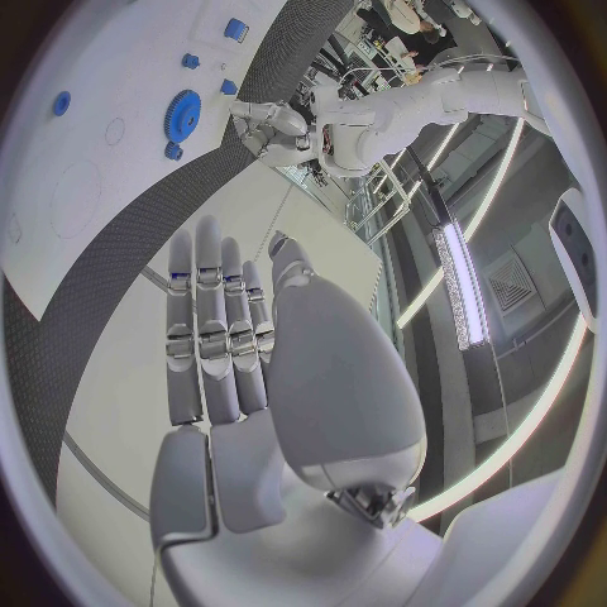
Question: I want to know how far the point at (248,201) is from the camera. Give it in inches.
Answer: 40.8 inches

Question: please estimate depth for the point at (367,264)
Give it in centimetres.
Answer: 124.9 centimetres

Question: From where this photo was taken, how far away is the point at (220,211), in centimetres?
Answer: 99.5 centimetres

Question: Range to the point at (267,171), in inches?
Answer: 41.7 inches

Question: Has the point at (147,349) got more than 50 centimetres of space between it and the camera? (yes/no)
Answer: yes

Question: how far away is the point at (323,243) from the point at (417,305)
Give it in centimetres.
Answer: 108.2 centimetres

